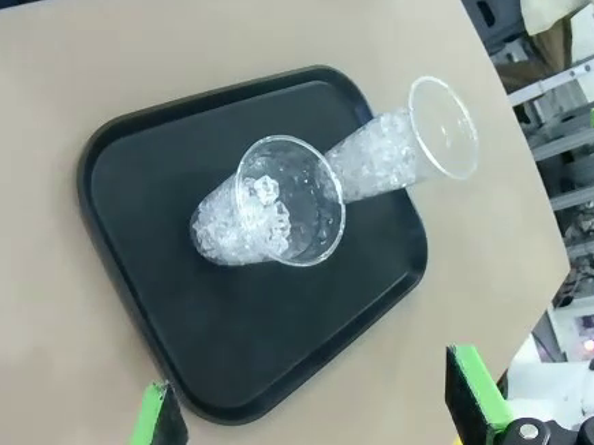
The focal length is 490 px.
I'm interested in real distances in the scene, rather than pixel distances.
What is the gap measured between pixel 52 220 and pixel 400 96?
47.0 cm

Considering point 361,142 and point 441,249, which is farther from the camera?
point 441,249

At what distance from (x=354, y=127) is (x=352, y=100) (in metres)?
0.033

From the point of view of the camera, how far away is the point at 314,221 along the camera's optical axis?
37.0 centimetres

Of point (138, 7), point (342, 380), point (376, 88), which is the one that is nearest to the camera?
point (138, 7)

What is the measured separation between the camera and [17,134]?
13.06 inches

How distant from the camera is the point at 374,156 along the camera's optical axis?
0.414 m

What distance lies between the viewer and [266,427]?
16.17 inches

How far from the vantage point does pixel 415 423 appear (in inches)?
20.72

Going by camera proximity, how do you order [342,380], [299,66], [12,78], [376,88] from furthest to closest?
1. [376,88]
2. [299,66]
3. [342,380]
4. [12,78]

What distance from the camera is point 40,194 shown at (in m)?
0.336

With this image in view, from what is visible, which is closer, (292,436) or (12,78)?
(12,78)

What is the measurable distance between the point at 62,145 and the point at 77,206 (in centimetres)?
5.1

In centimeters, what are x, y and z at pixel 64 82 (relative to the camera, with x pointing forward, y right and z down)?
(36.1, -18.9, -11.5)

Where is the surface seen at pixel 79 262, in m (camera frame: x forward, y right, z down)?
(0.345, -0.163, 0.029)

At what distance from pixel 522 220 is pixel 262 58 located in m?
0.546

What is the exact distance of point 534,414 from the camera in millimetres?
739

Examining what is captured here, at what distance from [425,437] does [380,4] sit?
0.587 meters

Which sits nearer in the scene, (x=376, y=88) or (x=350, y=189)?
(x=350, y=189)

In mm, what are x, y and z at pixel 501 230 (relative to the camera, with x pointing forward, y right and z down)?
(740, 327, 10)

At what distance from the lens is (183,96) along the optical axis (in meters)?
0.430

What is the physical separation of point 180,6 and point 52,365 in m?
0.347

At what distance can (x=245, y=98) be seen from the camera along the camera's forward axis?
1.542 feet
